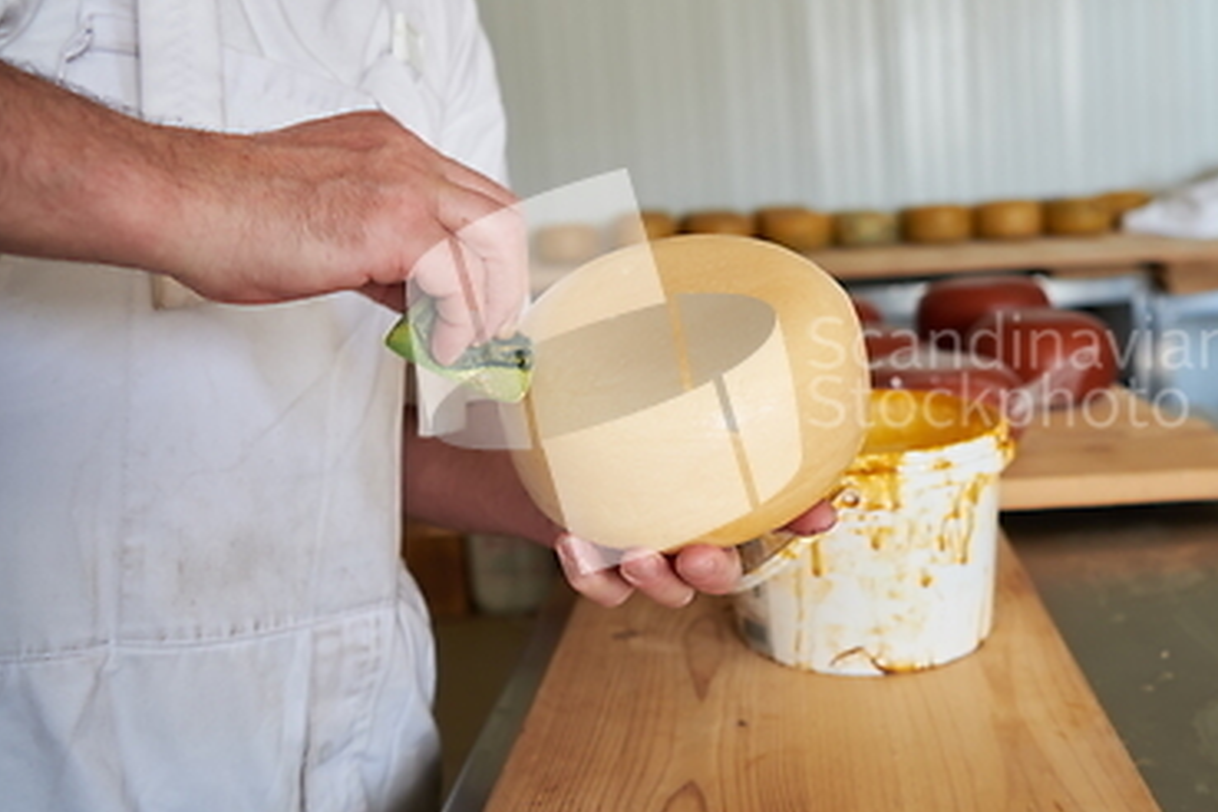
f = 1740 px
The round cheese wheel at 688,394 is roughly 19.9 cm across.
